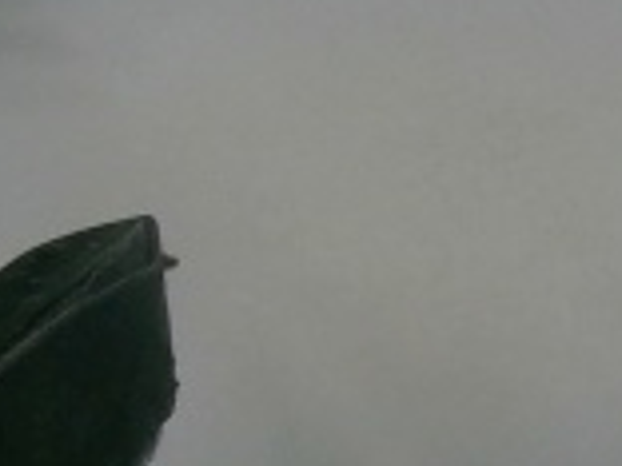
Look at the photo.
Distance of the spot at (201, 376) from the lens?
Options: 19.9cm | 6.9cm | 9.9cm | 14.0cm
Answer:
19.9cm
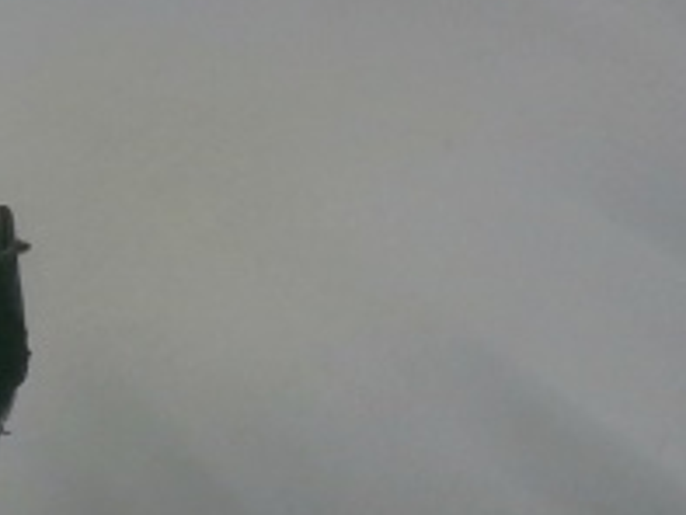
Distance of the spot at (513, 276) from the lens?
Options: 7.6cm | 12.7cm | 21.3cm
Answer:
21.3cm
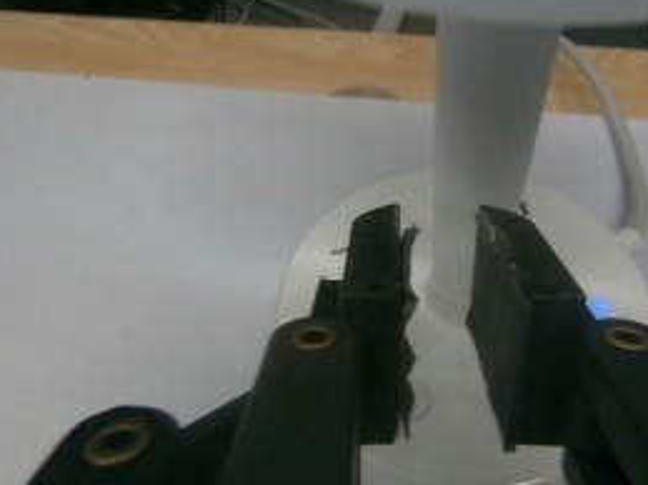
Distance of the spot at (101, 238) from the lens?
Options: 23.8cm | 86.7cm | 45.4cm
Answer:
23.8cm
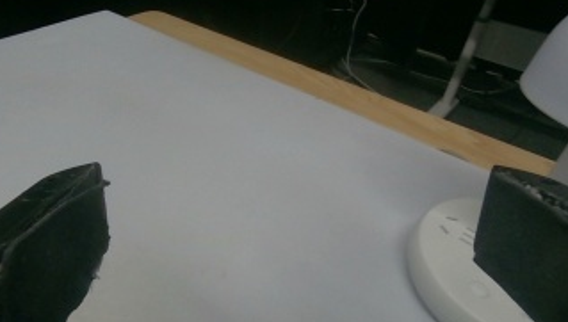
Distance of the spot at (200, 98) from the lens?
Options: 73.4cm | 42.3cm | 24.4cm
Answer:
42.3cm
